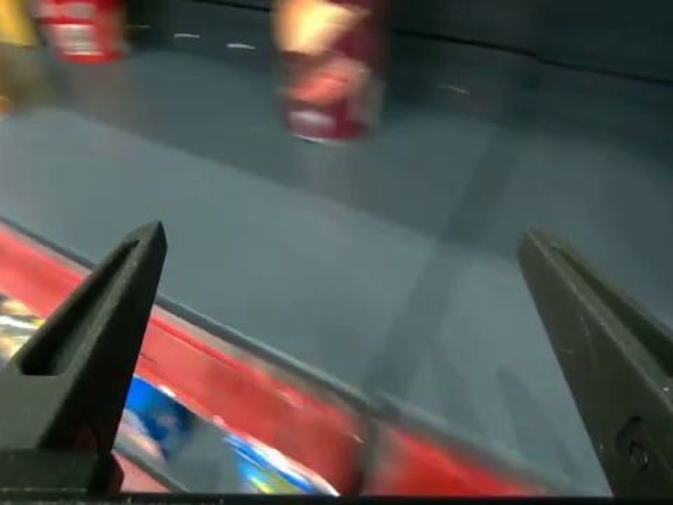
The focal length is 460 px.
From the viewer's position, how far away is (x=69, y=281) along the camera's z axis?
249 mm

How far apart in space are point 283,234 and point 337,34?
5.73 inches

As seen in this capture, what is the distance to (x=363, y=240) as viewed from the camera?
0.905 ft

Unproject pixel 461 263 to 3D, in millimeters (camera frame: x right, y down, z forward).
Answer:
(71, 6, 265)

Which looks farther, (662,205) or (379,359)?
(662,205)

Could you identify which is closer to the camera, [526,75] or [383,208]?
[383,208]

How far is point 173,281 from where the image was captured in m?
0.244

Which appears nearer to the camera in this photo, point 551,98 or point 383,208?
point 383,208

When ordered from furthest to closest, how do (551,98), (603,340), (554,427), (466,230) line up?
(551,98) > (466,230) > (554,427) > (603,340)

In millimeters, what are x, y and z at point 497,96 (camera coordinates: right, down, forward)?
(134, -131, 390)

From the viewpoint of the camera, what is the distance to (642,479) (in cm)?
8.0

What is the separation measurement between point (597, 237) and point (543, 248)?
207 mm

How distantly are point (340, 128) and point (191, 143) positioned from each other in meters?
0.116

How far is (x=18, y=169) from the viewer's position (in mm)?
318

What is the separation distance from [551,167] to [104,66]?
16.84 inches

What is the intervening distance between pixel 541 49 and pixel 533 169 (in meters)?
0.111

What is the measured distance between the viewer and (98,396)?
80 mm

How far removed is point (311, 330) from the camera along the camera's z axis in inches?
8.87

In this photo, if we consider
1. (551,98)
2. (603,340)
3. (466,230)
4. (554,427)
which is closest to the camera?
(603,340)

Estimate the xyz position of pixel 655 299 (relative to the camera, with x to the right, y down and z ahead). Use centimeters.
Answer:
(16.9, 2.5, 25.1)

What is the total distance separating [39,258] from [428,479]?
0.238 metres

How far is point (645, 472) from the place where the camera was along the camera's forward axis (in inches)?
3.10

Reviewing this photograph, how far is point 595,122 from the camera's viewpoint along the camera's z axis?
1.218 ft
